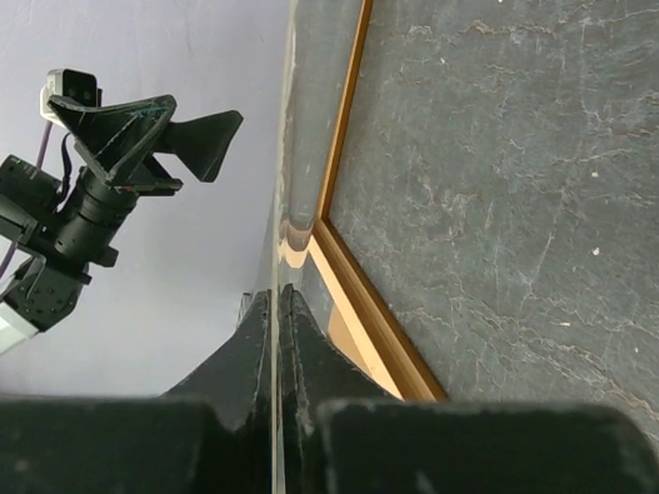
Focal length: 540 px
**Identify whichever of the surface at (188, 115) and the surface at (570, 254) lies farther from the camera.**
surface at (188, 115)

**Along the viewing direction, how far away is the surface at (101, 21)? Answer in meters. Just the number.**
0.700

**the depth at the surface at (165, 378)? Answer in meters. Just the number.**
1.026

**How far into the scene is the surface at (49, 253), counting from the camera? Answer in meters. Just the number.**
0.501

